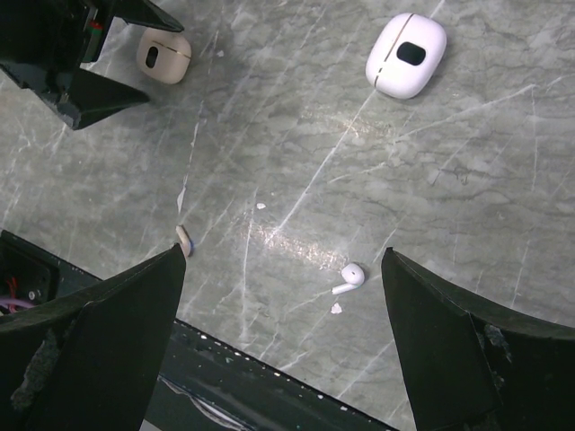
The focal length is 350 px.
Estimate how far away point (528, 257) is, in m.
0.231
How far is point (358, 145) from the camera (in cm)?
27.2
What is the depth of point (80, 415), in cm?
8.0
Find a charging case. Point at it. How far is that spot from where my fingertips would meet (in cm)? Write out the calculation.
Where the fingertips would meet: pixel (281, 257), depth: about 14.9 cm
Charging case: pixel (408, 49), depth: about 23.2 cm
Forward = object depth - fingertip depth = 23.2 - 14.9 = 8.3 cm
Right of the fingertips: about 8.1 cm
Down from the fingertips: about -12.7 cm
Distance = sqrt(forward^2 + right^2 + down^2) = sqrt(8.3^2 + 8.1^2 + (-12.7)^2) = 17.2 cm
